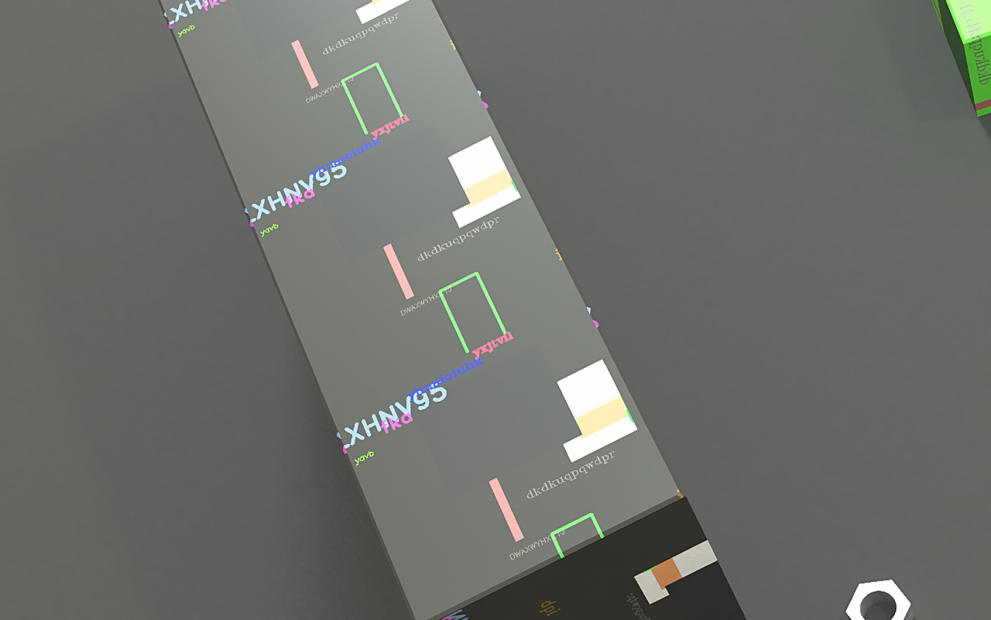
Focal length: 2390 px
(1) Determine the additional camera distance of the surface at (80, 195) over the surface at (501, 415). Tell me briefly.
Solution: Estimated 31.8 cm.
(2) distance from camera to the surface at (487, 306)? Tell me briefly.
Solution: Depth: 54.7 cm.
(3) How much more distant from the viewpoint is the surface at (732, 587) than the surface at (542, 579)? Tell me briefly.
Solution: 19.2 cm more distance.
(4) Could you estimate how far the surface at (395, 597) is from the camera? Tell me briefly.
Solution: Depth: 73.7 cm.
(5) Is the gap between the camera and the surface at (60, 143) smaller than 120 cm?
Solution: Yes.
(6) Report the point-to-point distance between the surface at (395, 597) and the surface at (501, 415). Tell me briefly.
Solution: Best guess: 21.7 cm.
